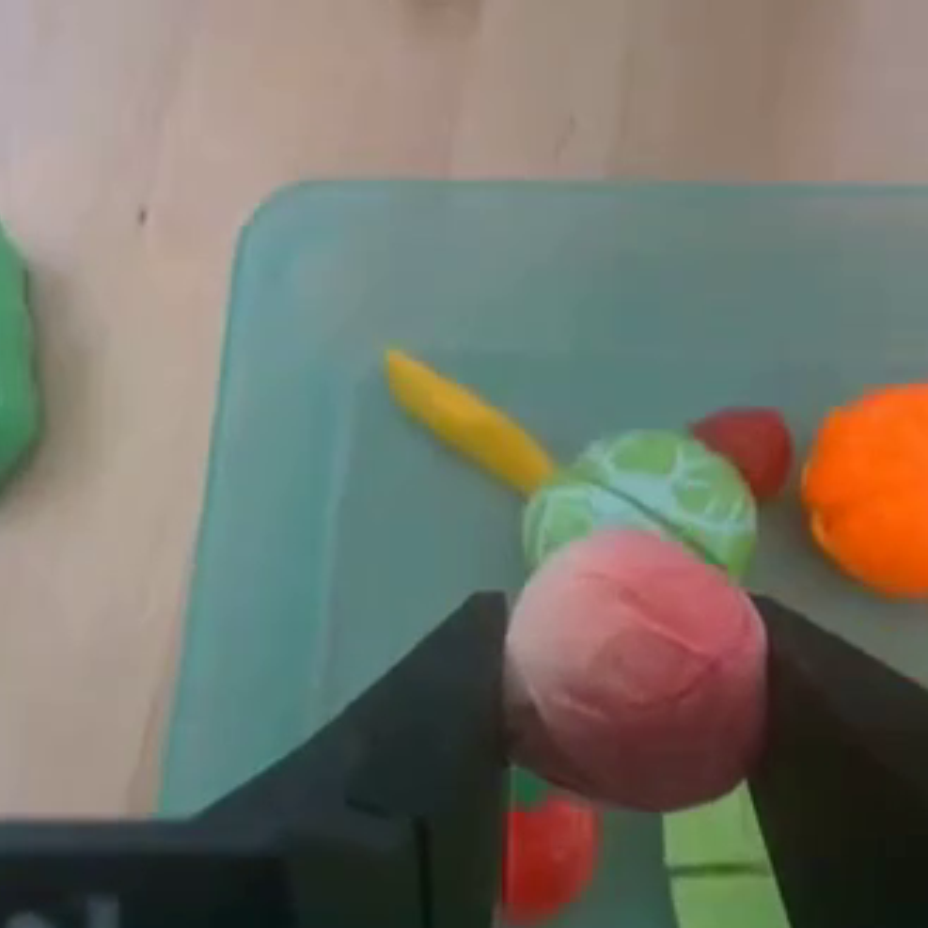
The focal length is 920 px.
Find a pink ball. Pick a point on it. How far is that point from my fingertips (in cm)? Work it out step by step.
Where the fingertips would meet: at (610, 656), depth ≈ 10.9 cm
Pink ball: at (633, 636), depth ≈ 8.9 cm
Forward = object depth - fingertip depth = 8.9 - 10.9 = -2.0 cm
Right of the fingertips ≈ 0.0 cm
Down from the fingertips ≈ -0.5 cm
Straight-line distance = sqrt(forward^2 + right^2 + down^2) = sqrt((-2.0)^2 + 0.0^2 + (-0.5)^2) = 2.1 cm
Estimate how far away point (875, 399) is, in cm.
21.7
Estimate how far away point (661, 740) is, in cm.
8.9
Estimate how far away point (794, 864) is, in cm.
8.4
